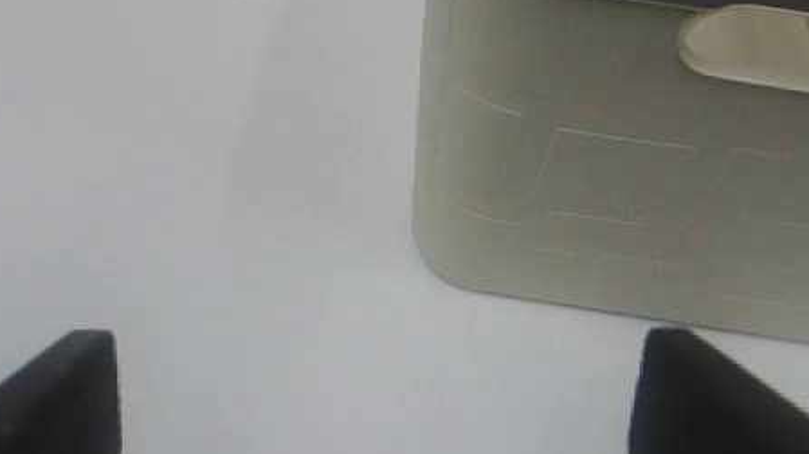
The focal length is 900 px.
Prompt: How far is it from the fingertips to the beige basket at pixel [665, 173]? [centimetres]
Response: 21.8 centimetres.

